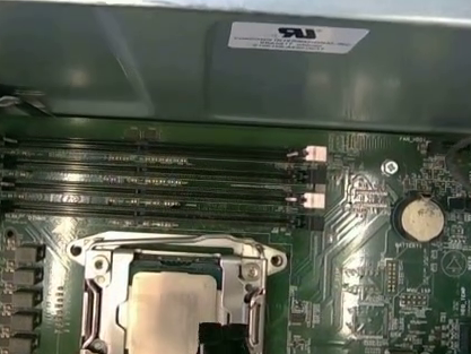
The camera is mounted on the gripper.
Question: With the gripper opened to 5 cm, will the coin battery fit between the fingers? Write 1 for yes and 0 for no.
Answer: 1

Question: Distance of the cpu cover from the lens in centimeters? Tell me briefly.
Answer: Depth: 20.4 cm.

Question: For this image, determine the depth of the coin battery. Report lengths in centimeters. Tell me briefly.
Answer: 20.6 cm or so.

